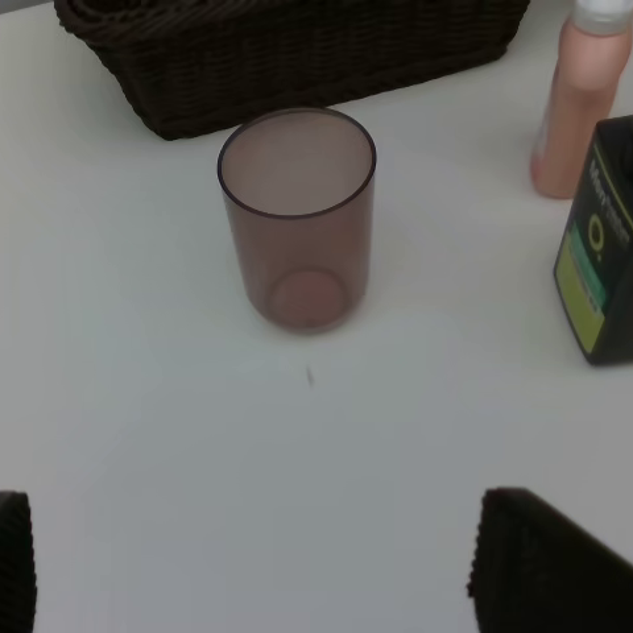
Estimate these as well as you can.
### How far forward must the end effector still travel before its fingertips draw level with the dark green pump bottle at [608, 252] (cm)?
About 20.4 cm, forward only.

### From the wrist cam's point of view, where is the dark brown-green wicker basket at [305, 54] relative to the gripper's aim, horizontally and vertically (cm)?
It needs 4.0 cm right and 3.7 cm up.

### Give the vertical distance between the gripper's pointing direction and the small pink bottle at [582, 107] in the hand-mounted camera view. (in cm)
Shift 1.9 cm up to line up.

### How much distance separates the camera from the dark brown-green wicker basket at [305, 54] (cm)?
Estimated at 45.2 cm.

### If we only count the gripper's forward direction, how far is the small pink bottle at [582, 107] from the fingertips (cm)?
Around 28.8 cm to go.

